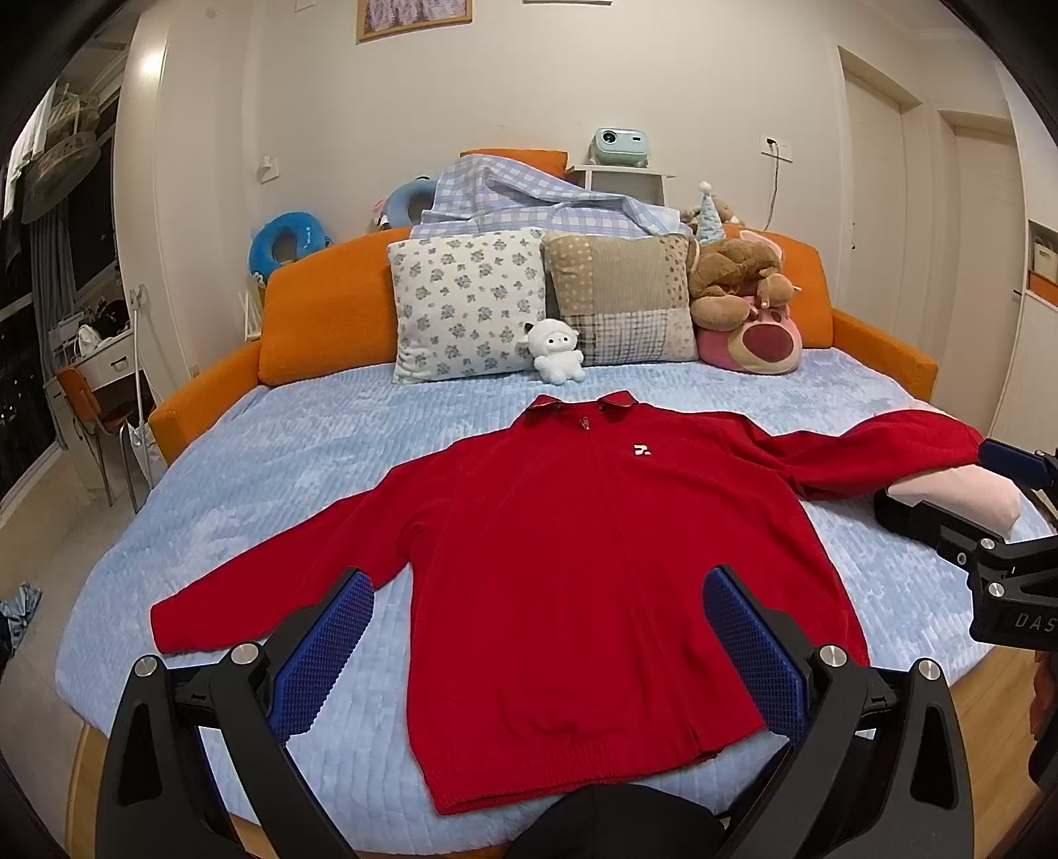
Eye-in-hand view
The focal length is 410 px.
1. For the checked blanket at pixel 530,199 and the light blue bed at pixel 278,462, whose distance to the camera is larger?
That would be the checked blanket.
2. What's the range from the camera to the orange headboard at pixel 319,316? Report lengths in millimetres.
I'd say 1055 millimetres.
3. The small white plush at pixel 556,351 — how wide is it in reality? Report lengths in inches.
Close to 4 inches.
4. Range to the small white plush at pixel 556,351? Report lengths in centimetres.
Roughly 96 centimetres from the viewpoint.
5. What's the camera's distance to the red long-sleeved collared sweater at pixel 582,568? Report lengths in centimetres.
Somewhere near 44 centimetres.
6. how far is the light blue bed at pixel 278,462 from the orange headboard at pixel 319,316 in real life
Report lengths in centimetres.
Roughly 55 centimetres in a straight line.
